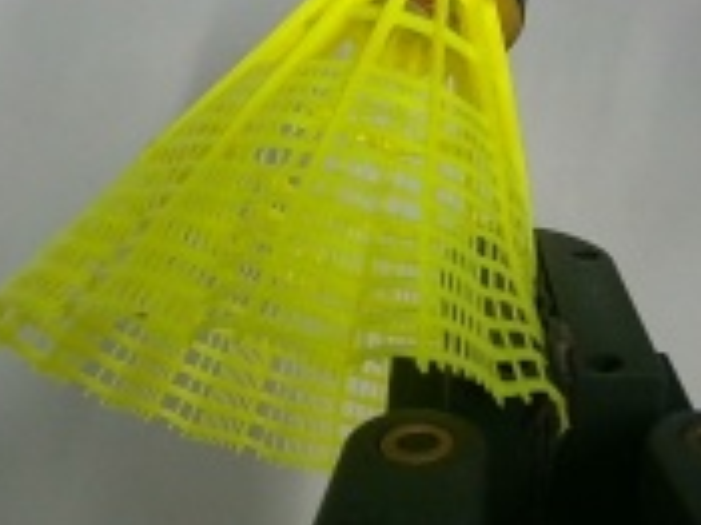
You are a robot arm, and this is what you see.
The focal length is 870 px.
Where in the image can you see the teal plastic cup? teal plastic cup not found
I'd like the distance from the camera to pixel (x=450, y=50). 86 millimeters
